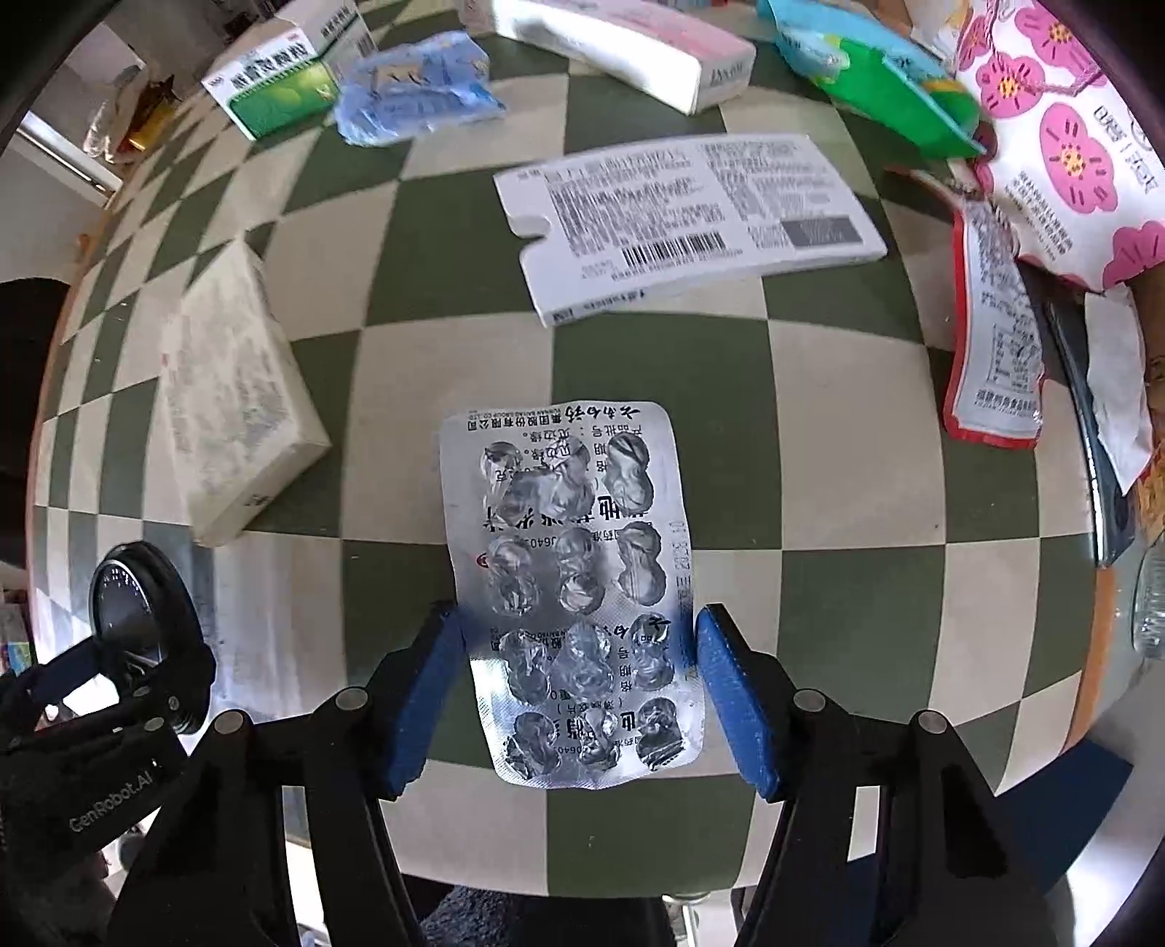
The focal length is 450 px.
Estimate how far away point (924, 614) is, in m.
0.102
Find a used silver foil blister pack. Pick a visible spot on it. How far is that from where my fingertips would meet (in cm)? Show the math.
Where the fingertips would meet: pixel (582, 619), depth: about 12.9 cm
Used silver foil blister pack: pixel (564, 501), depth: about 10.9 cm
Ahead = object depth - fingertip depth = 10.9 - 12.9 = -2.0 cm
Right of the fingertips: about -0.4 cm
Down from the fingertips: about -3.5 cm
Total distance = sqrt(ahead^2 + right^2 + down^2) = sqrt((-2.0)^2 + (-0.4)^2 + (-3.5)^2) = 4.1 cm
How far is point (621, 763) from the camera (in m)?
0.099
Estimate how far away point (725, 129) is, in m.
0.122
